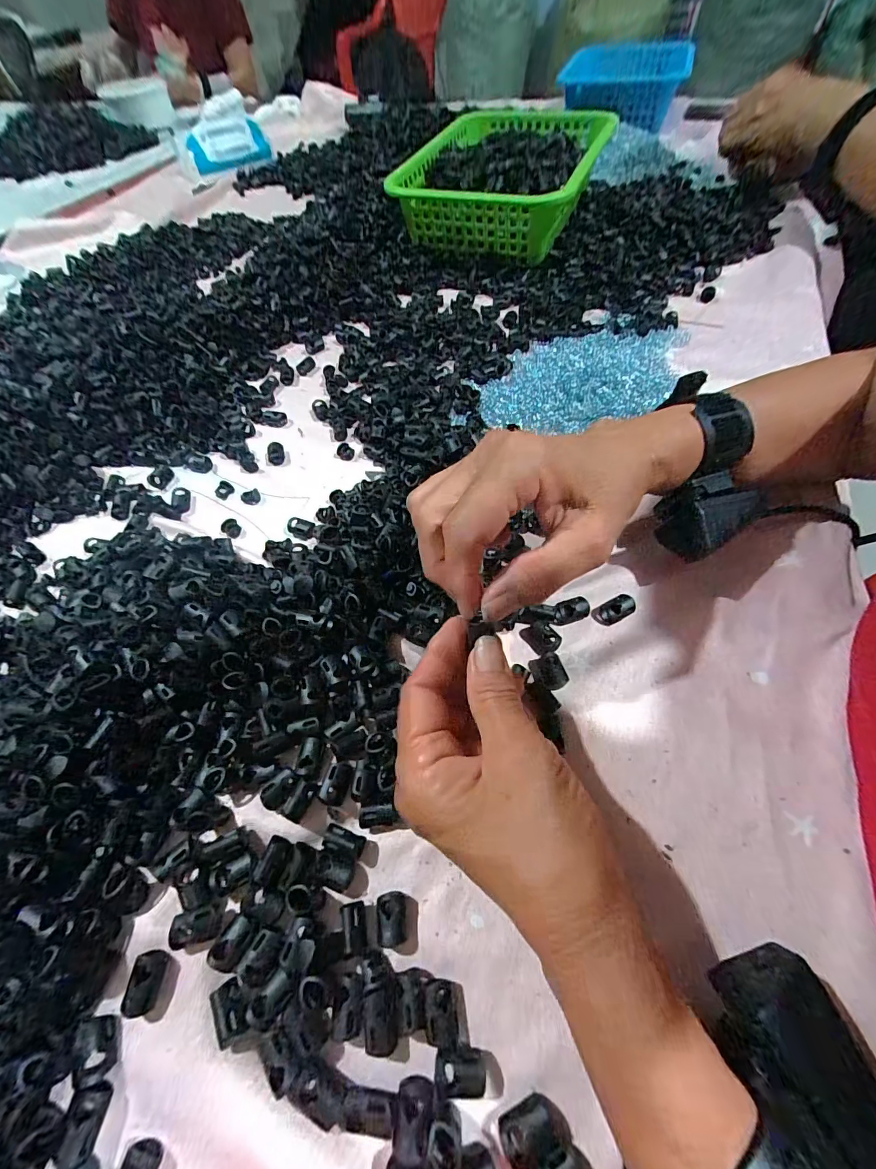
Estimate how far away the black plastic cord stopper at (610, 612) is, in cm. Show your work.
Opposite edges: (595, 621), (634, 600)
Real size: about 2.9 cm
Size in the image = sqrt((634 - 595)^2 + (621 - 600)^2) = 44 px
Focal length: about 430 px
Depth = focal length * real size / size in the image = 430 * 2.9 / 44 = 28.3 cm
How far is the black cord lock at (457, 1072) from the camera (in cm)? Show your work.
Opposite edges: (461, 1045), (460, 1099)
Real size: about 2.1 cm
Size in the image = sqrt((461 - 460)^2 + (1099 - 1045)^2) = 54 px
Depth = focal length * real size / size in the image = 430 * 2.1 / 54 = 16.7 cm
